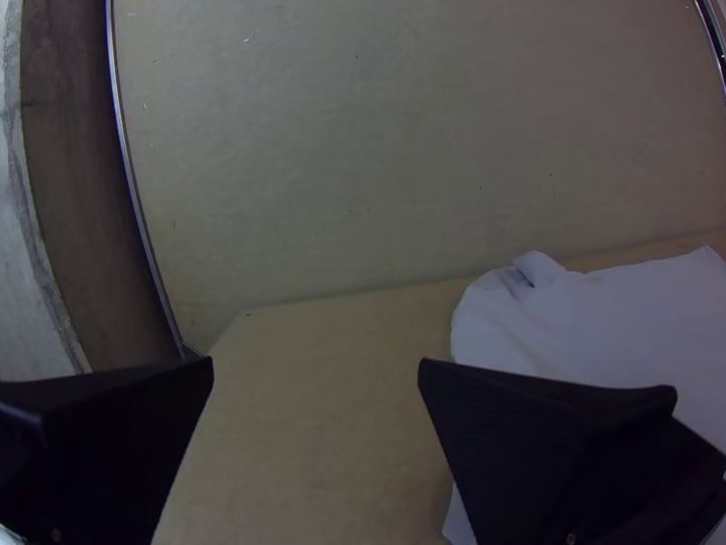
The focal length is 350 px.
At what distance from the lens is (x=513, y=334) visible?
1.112 feet

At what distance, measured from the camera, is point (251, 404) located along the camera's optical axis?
318 millimetres

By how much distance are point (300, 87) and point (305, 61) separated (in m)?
0.05

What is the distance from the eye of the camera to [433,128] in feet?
1.69

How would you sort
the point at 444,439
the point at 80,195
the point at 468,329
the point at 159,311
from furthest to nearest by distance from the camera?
1. the point at 159,311
2. the point at 80,195
3. the point at 468,329
4. the point at 444,439

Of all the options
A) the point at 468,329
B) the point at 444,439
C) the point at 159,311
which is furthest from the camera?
the point at 159,311

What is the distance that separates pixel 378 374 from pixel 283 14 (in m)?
0.56

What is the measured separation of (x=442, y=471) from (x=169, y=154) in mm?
608

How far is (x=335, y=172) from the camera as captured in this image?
1.765ft

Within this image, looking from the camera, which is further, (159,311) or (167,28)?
(159,311)

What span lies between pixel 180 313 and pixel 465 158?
0.59 m

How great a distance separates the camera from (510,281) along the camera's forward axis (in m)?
0.48

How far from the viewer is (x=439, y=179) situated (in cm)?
54.1

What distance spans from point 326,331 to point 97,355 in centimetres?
39.1

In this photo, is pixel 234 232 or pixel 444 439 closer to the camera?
pixel 444 439

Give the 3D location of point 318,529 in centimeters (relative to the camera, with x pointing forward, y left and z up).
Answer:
(17.8, 2.3, -16.5)

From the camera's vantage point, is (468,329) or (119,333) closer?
(468,329)

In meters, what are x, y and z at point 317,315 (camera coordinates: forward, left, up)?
(0.507, 0.067, -0.063)

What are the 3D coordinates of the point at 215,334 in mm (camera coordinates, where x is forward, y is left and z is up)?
(628, 284, -122)

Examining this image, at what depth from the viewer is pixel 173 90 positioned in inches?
19.01

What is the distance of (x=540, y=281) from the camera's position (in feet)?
1.46

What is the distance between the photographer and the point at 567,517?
43 millimetres

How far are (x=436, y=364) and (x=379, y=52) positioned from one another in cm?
53.5
